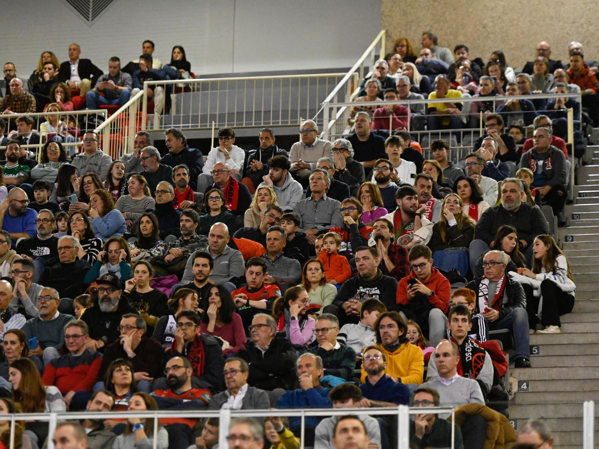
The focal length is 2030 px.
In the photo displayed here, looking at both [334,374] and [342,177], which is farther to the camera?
[342,177]

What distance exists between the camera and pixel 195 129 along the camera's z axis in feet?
86.4

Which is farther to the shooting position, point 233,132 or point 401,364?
point 233,132

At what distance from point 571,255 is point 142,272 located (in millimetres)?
4546

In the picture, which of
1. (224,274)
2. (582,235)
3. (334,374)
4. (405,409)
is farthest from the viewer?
(582,235)

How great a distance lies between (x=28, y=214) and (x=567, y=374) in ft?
19.5

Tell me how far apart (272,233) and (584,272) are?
2.97 metres

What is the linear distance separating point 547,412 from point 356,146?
10.0 metres

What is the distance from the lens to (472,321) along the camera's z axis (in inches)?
539

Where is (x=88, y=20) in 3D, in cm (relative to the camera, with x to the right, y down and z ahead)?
(-341, -329, 3268)

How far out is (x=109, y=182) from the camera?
65.2 feet

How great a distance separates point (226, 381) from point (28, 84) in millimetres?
17641

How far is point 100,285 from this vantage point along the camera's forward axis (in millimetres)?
14296

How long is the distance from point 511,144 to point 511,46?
911 cm

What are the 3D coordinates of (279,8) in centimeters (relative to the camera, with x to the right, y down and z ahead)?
(-30, -335, 3144)

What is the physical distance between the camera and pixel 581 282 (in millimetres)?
16660

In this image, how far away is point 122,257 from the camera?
52.0 feet

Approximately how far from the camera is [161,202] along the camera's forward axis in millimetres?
18034

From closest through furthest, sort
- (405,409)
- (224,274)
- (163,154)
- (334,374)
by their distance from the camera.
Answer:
(405,409)
(334,374)
(224,274)
(163,154)

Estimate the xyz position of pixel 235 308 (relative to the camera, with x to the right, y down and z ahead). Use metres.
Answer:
(-0.45, 0.60, 14.43)

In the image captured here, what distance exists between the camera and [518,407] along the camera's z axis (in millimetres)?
13377

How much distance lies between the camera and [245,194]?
739 inches

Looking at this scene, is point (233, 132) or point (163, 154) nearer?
point (233, 132)
